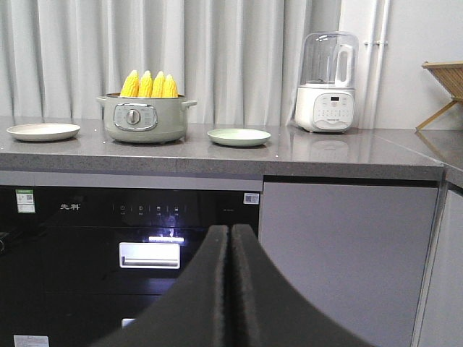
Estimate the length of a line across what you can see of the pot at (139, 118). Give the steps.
Physical span ≈ 23.6 cm
Edges: (103, 117), (186, 120)
Span in pixels = √((186 − 103)² + (120 − 117)²) = 83 px
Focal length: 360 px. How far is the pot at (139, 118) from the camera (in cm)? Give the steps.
Depth = focal length × physical span / span in pixels = 360 × 23.6 / 83 = 102.4 cm
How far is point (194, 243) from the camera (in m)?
0.976
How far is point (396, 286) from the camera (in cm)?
100.3
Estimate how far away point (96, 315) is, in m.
1.030
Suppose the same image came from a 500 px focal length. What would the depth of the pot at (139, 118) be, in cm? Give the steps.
Depth = focal length × physical span / span in pixels = 500 × 23.6 / 83 = 142.2 cm
